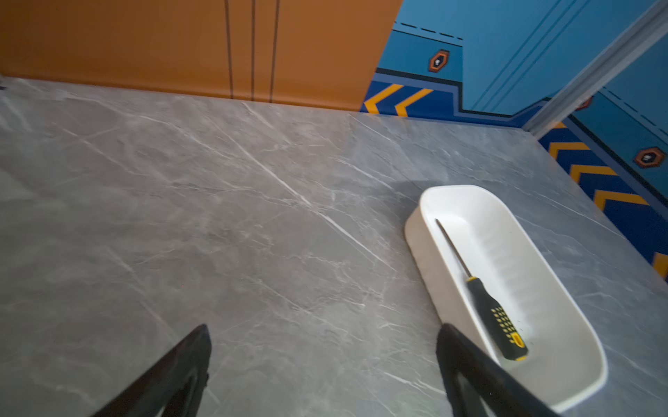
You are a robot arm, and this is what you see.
- estimated depth of pixel 328,214: 34.3 cm
- pixel 544,183 z distance from camera: 55.9 cm
- measured depth of pixel 368,258: 32.1 cm
